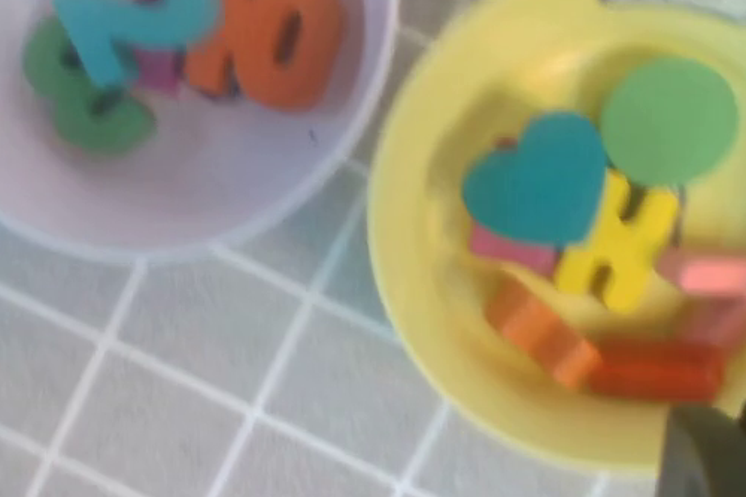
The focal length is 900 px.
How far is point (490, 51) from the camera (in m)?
0.231
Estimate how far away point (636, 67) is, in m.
0.229
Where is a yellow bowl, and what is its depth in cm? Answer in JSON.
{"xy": [539, 45], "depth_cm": 23.7}
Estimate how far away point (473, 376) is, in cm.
22.1
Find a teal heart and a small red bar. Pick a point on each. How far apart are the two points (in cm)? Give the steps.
Teal heart: pixel (533, 191), depth: about 22.4 cm
Small red bar: pixel (676, 370), depth: about 22.4 cm
Difference in the image plane: about 5.7 cm
Depth difference = 22.4 - 22.4 = 0.0 cm
Total distance = sqrt(difference in the image plane^2 + depth difference^2) = sqrt(5.7^2 + 0.0^2) = 5.7 cm
